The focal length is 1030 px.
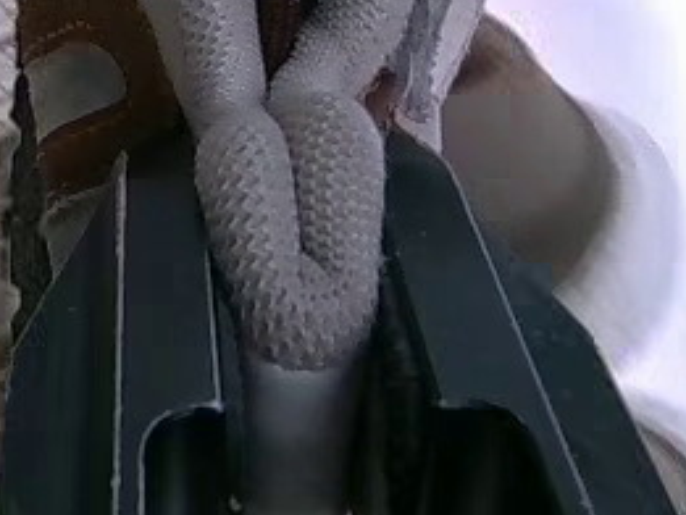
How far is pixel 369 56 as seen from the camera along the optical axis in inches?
3.17

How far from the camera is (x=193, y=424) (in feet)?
0.195

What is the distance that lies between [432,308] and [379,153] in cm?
1.2

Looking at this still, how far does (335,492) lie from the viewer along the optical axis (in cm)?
7.3

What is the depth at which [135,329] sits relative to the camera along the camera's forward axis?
62 mm

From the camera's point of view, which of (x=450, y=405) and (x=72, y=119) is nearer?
(x=450, y=405)

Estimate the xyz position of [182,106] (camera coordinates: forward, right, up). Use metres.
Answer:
(0.078, -0.012, 0.012)

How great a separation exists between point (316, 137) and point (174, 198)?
0.011m

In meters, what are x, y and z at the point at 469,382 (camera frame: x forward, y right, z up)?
(0.064, 0.007, -0.007)

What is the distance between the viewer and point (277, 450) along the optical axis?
70mm

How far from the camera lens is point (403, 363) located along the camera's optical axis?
0.219ft

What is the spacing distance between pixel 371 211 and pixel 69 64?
1.34 inches

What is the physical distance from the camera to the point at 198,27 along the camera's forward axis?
75mm

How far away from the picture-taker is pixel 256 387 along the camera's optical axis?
0.224 ft

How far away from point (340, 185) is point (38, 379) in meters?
0.024

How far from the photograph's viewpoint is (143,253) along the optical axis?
0.221 ft

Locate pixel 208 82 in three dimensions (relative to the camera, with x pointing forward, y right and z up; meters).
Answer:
(0.075, -0.010, 0.013)

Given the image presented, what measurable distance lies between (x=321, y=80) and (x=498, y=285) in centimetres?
2.0

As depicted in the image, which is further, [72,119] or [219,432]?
[72,119]
